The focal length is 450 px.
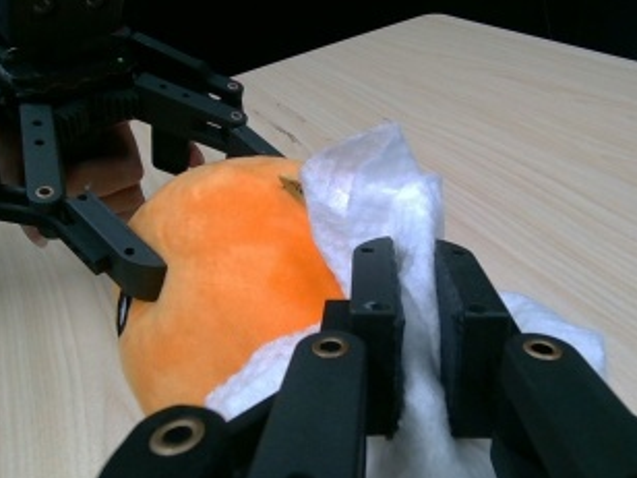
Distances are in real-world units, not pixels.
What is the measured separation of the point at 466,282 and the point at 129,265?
10.9 centimetres

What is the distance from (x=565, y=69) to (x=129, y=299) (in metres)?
0.463

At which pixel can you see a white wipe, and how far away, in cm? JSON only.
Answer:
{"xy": [381, 201], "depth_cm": 12.0}

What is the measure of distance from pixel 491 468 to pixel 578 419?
0.032m

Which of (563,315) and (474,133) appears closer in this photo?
(563,315)

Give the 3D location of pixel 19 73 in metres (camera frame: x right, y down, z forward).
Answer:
(-0.112, -0.062, 0.181)

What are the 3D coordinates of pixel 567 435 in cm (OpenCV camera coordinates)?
(2.8, 2.2, 4.8)

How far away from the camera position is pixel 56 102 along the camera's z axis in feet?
0.618

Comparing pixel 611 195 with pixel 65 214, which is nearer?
pixel 65 214

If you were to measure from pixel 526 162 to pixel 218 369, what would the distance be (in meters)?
0.291

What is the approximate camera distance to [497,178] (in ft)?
1.026

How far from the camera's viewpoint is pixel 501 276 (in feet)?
0.798

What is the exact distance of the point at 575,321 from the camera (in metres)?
0.211

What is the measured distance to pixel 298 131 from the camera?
421 mm

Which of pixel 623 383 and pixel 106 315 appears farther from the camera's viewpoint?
pixel 106 315

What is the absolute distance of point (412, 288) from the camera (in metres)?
0.094

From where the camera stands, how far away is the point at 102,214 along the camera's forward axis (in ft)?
0.515

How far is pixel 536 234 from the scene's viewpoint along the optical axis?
263 mm
